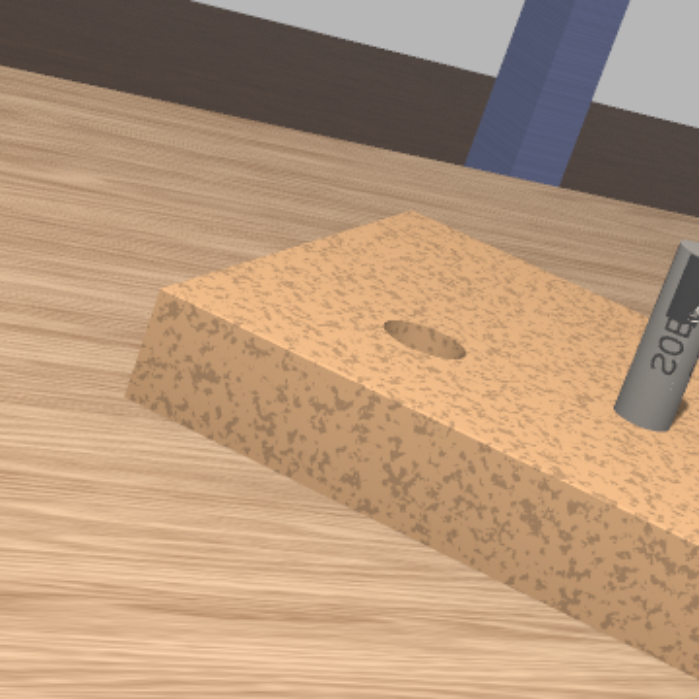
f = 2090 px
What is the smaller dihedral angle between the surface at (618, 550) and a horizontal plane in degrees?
90

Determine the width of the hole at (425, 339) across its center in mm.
22

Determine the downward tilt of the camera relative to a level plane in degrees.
18

